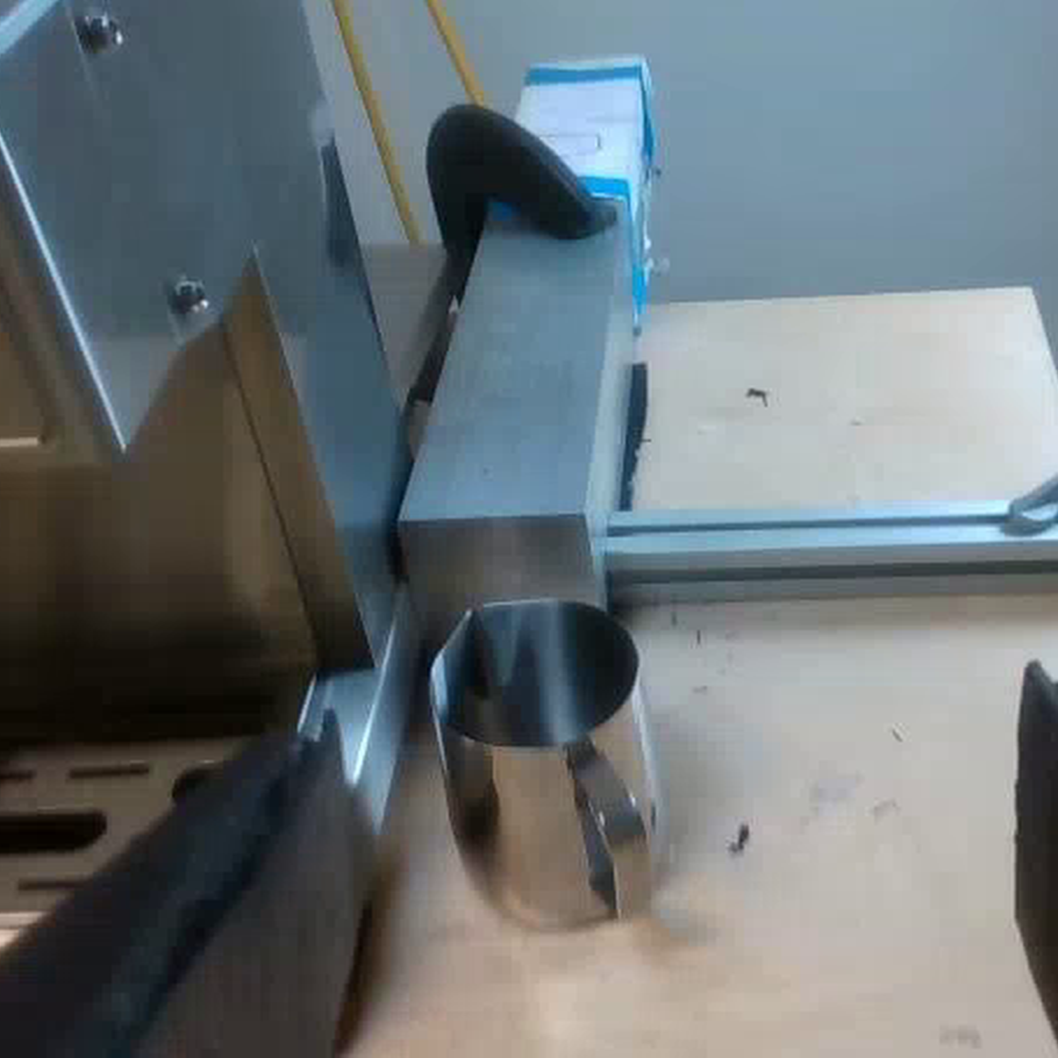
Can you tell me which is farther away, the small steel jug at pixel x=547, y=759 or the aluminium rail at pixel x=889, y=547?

the aluminium rail

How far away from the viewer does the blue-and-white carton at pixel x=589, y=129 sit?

roughly 34.4 in

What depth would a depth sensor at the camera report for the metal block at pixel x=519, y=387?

roughly 25.1 in

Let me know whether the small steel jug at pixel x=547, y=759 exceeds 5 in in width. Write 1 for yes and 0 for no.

0

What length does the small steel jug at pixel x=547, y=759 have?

roughly 4.4 in

